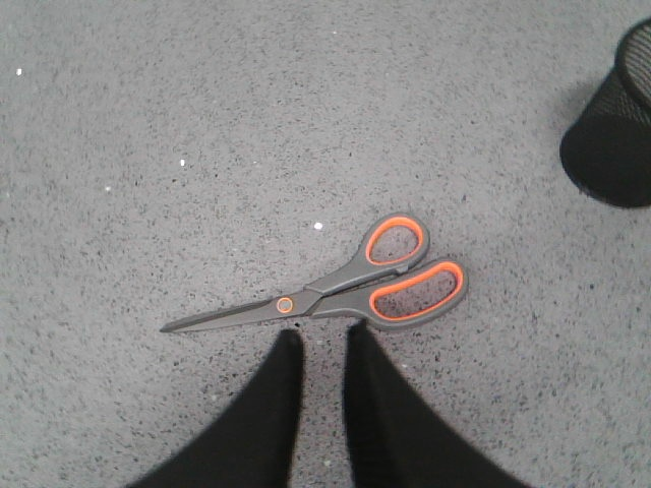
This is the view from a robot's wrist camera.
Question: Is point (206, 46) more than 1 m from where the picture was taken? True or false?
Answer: False

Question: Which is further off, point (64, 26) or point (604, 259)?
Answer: Point (64, 26) is more distant.

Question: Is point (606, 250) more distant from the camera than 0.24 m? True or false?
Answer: True

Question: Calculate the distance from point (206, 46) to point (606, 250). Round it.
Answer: About 0.35 m.

